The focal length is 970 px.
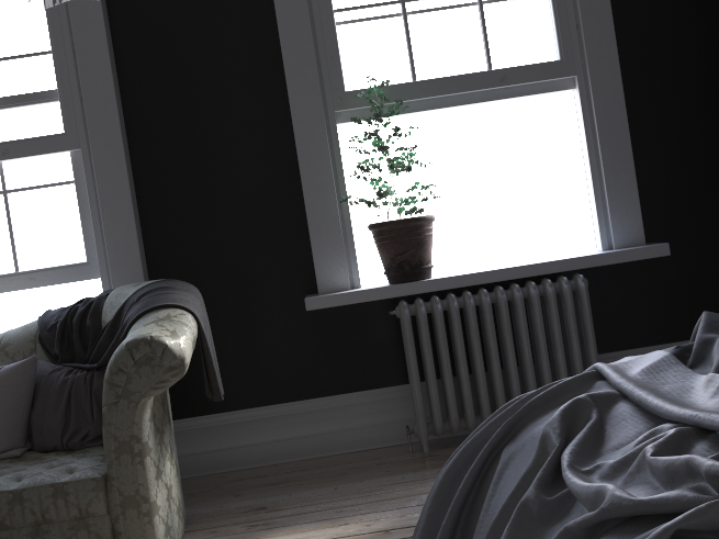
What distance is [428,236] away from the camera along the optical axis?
17.2ft

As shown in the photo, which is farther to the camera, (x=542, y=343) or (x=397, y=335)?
(x=397, y=335)

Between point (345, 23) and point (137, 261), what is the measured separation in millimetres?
1744

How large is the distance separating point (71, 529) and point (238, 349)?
181 cm

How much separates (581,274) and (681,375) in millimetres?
2616

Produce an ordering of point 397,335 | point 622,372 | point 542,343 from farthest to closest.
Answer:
point 397,335
point 542,343
point 622,372

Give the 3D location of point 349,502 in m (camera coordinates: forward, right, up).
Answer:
(4.48, -0.05, -1.07)

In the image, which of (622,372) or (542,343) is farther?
(542,343)

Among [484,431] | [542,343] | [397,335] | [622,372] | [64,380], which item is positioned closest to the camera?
[622,372]

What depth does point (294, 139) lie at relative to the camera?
18.0ft

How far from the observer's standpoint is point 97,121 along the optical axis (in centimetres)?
530

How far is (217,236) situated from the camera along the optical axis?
18.0ft

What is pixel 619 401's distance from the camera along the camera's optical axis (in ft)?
8.41

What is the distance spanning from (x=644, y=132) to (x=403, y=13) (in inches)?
60.2

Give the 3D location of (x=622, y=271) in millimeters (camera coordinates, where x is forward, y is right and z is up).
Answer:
(5554, 1503, -12)

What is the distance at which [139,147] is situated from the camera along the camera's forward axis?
5.45 metres

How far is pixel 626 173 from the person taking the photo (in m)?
5.40

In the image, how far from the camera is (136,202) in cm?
545

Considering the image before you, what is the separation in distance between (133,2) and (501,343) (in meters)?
2.79

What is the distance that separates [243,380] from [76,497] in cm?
176

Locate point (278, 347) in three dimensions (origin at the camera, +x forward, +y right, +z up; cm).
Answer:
(551, -46, -44)

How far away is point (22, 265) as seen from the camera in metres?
5.42

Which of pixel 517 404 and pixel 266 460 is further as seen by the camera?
pixel 266 460
